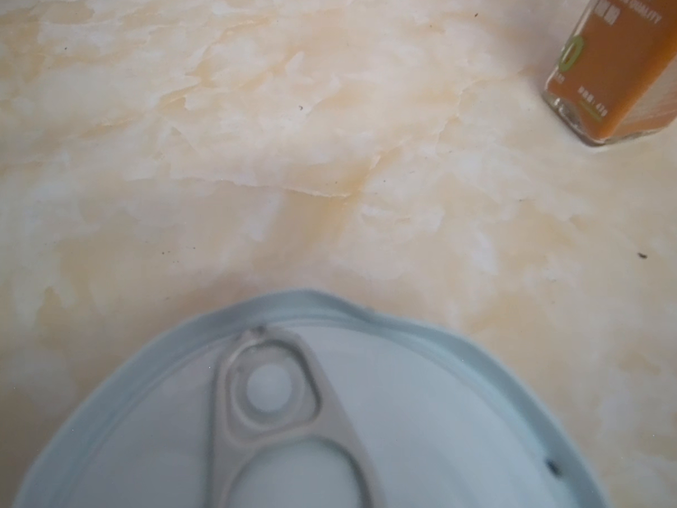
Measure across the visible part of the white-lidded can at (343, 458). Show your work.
Physical span ~ 14.4 cm
Opposite edges: (37, 458), (581, 458)
Apparent span = 581 - 37 = 544 px
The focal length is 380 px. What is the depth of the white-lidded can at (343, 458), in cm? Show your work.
Distance from the camera = focal length * physical span / apparent span = 380 * 14.4 / 544 = 10.1 cm
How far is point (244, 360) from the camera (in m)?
0.112
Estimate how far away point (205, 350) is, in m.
0.114
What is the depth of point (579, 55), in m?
0.159
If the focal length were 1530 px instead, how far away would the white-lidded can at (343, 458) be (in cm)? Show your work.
Distance from the camera = focal length * physical span / apparent span = 1530 * 14.4 / 544 = 40.5 cm
